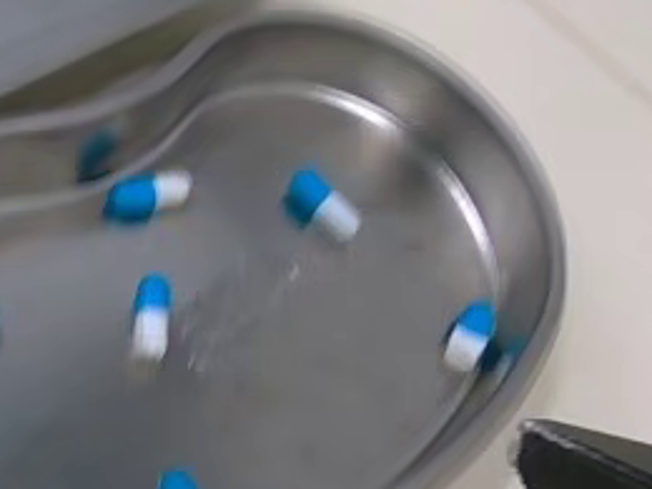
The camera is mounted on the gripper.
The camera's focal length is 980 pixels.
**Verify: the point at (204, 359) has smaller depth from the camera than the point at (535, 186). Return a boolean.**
true

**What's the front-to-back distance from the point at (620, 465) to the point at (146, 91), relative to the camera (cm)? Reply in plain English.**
The front-to-back separation from the point at (620, 465) back to the point at (146, 91) is 14.2 centimeters.

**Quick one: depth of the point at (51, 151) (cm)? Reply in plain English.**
The point at (51, 151) appears at a camera distance of 21.8 centimeters.

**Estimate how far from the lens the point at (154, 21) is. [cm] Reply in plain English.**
The estimated depth of the point at (154, 21) from the camera is 24.0 centimeters.

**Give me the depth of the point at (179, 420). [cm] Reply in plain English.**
The range from the camera to the point at (179, 420) is 20.6 centimeters.

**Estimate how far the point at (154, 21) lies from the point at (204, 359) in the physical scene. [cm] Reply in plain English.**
The actual distance between the point at (204, 359) and the point at (154, 21) is close to 8.3 centimeters.

